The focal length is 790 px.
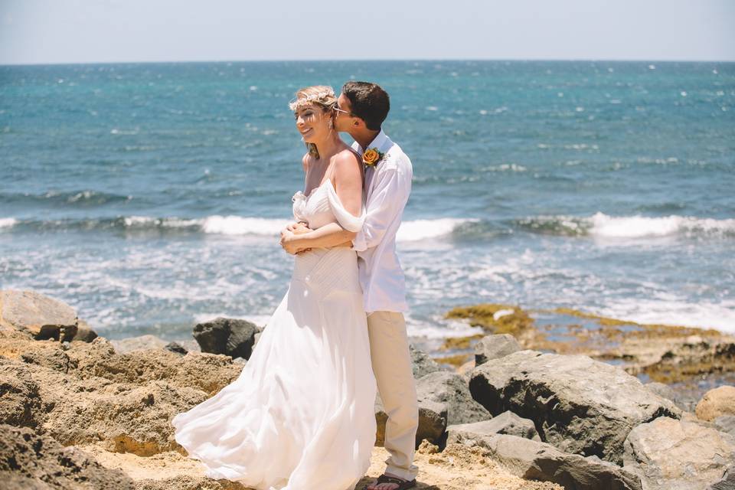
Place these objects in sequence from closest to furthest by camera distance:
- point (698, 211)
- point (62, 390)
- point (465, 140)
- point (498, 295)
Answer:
1. point (62, 390)
2. point (498, 295)
3. point (698, 211)
4. point (465, 140)

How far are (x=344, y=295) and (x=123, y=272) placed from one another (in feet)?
40.6

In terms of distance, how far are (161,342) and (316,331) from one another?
510cm

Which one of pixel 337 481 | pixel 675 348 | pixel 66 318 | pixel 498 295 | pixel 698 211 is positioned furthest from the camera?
pixel 698 211

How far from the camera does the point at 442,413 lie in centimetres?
586

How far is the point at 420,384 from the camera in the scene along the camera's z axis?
7.03 m

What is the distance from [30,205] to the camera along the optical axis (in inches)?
935

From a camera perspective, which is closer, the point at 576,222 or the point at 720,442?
the point at 720,442

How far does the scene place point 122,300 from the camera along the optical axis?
14086 mm

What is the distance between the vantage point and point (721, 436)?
675 cm

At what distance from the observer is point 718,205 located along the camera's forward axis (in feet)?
76.6

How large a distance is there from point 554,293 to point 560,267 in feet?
6.72

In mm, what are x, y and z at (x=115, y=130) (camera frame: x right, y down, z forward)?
(-13399, -6098, 42062)

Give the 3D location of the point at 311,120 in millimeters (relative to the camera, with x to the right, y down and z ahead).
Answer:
(-324, -715, 4539)

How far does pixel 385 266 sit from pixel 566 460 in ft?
6.31

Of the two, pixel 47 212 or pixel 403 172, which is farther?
pixel 47 212

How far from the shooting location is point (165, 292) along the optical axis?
14516mm

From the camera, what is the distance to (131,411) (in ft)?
16.0

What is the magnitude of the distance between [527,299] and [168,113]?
4147 cm

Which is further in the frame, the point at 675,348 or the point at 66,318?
the point at 675,348

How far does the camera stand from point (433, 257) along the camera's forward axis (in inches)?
693

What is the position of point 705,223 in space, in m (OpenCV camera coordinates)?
(8.98, -0.58, 20.97)

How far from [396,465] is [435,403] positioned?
1.43 metres
